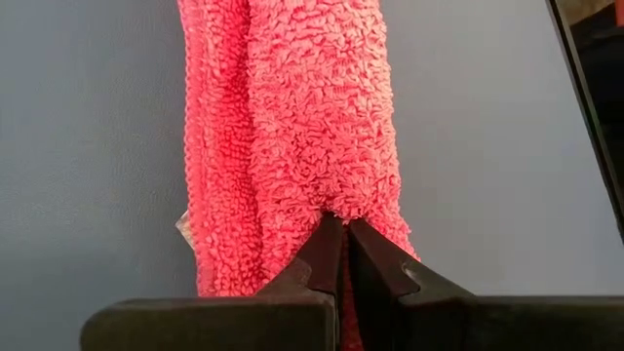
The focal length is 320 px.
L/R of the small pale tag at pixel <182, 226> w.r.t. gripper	Left.
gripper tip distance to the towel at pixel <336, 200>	0.5 inches.
